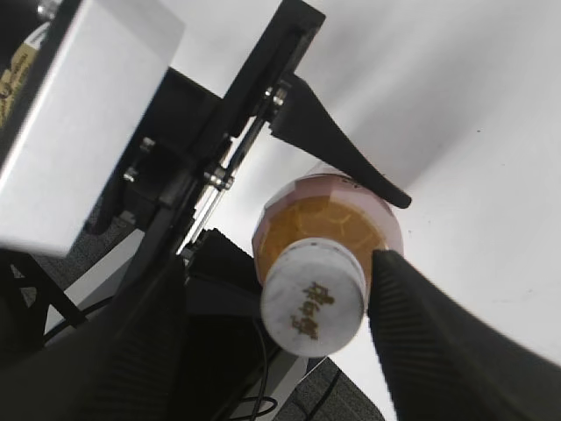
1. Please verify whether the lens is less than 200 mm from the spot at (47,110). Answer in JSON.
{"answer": true}
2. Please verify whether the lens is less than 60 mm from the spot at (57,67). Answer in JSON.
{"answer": false}
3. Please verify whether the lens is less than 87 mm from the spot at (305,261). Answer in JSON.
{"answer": false}
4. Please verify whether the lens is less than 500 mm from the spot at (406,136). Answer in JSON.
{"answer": true}
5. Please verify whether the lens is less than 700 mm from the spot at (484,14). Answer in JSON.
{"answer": true}
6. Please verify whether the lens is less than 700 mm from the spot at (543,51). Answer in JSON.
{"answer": true}
